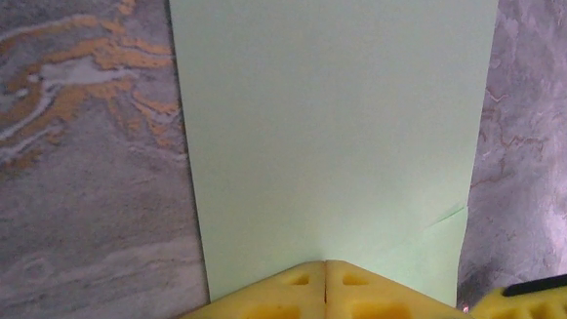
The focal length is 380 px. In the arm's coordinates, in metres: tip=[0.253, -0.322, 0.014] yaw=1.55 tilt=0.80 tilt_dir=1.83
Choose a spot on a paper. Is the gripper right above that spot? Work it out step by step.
Paper: at (332, 80)
Spot straight below the gripper: (318, 280)
Gap right in the picture ~ 0.003 m
Gap up in the picture ~ 0.048 m
Picture right, in the arm's axes = (cos(yaw), sin(yaw)) = (cos(1.55), sin(1.55)) = (0.021, 1.000)
Picture up, in the arm's axes = (-sin(yaw), cos(yaw)) = (-1.000, 0.021)
Move = gap right * picture right + gap up * picture up = 0.003 * (0.021, 1.000) + 0.048 * (-1.000, 0.021) = (-0.048, 0.004) m
Target = tip + move = (0.253, -0.322) + (-0.048, 0.004) = (0.205, -0.318) m
Length of the move = sqrt((-0.048)**2 + 0.004**2) = 0.048 m
Lined up (within 0.02 m)? 0.048 >= 0.02, so no
